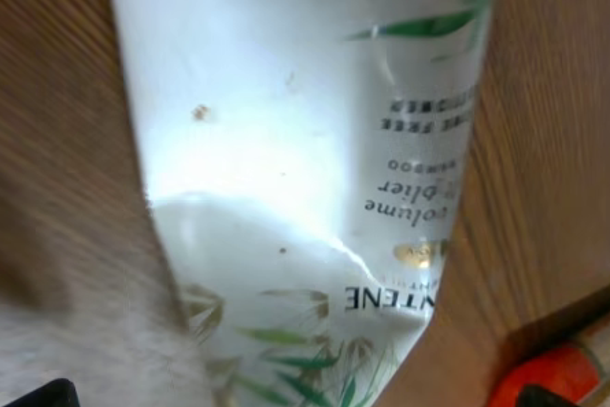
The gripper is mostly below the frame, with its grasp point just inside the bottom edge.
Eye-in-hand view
Q: In the direction the gripper is pointing, how far off is the white packet located at x=333, y=232 in meters?
A: 0.020
Q: How much should the claw move across and up or down to aim at the white packet located at x=333, y=232 in meters? Count right and down as positive.
A: (0.009, -0.032)
